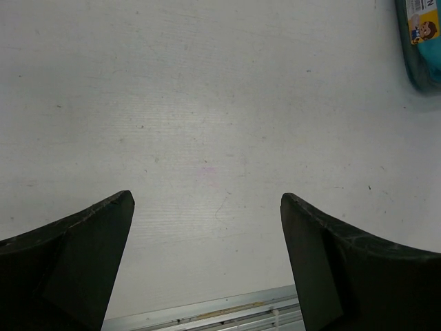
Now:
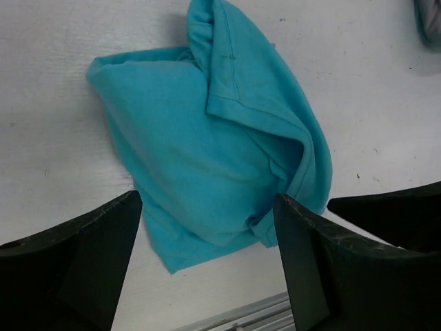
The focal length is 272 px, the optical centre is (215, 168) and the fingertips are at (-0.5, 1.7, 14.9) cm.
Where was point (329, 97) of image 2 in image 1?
[343, 125]
